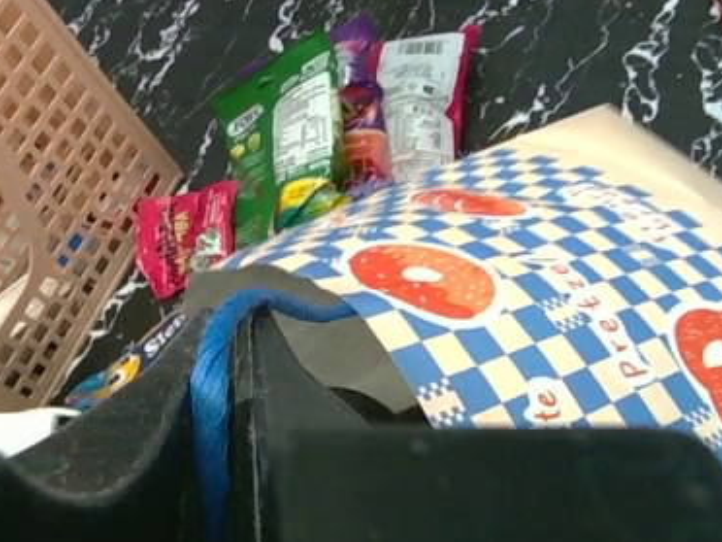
What distance is the spot at pixel (305, 181) from the camera at? Answer in cm. Answer in JSON.
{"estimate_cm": 52.6}
Guess how far the spot at pixel (294, 212) is from the lens. Answer in cm. Answer in JSON.
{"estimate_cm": 52.6}
Quick one: depth of the spot at pixel (278, 199)? Answer in cm. Answer in JSON.
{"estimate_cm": 53.9}
Checking: how far is the spot at pixel (99, 177) from my camera right now? Answer in cm. Answer in JSON.
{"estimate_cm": 59.2}
Which has more distance from the camera: the spot at pixel (35, 335) or the spot at pixel (12, 96)? Answer in JSON.
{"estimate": "spot at pixel (35, 335)"}
At what distance from the camera does the spot at pixel (567, 521) appear? Answer in cm. Answer in JSON.
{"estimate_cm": 3.4}
Could you work out the distance between the spot at pixel (278, 199) and the spot at pixel (12, 96)? Answer in cm. Answer in JSON.
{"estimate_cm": 19.8}
